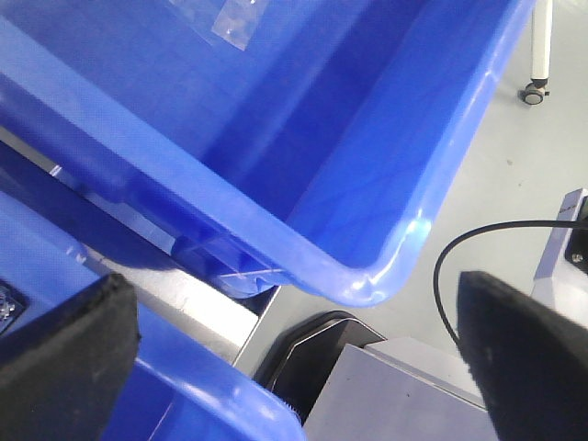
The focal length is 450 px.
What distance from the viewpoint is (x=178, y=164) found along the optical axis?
0.498 ft

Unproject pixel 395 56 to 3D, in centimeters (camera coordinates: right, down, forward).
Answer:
(9.2, -13.3, 41.4)

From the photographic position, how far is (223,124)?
33.5cm

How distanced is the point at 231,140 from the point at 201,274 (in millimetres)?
104

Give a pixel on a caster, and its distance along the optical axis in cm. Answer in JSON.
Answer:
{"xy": [534, 92], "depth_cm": 168.5}

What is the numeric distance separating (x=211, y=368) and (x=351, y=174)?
0.576ft

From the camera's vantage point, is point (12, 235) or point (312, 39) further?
point (312, 39)

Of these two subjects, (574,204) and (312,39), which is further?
(574,204)

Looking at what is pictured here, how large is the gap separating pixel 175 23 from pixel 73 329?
296 millimetres

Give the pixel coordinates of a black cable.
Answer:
[436,271]

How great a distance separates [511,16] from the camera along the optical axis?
9.74 inches

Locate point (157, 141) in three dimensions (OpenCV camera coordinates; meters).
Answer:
(-0.046, -0.020, 0.152)

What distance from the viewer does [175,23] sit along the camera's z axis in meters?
0.334

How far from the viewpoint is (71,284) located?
0.458 feet

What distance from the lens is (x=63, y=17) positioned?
300 millimetres

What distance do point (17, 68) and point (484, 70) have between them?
0.666ft

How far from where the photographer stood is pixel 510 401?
0.087 metres

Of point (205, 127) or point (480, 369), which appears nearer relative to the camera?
point (480, 369)

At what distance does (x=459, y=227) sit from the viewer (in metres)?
1.442
